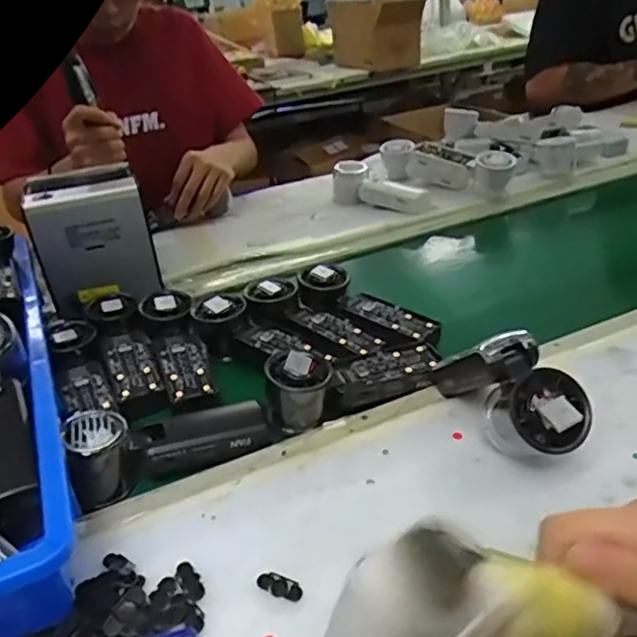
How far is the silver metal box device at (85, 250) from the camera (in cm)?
67.0
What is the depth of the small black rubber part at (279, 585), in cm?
35.8
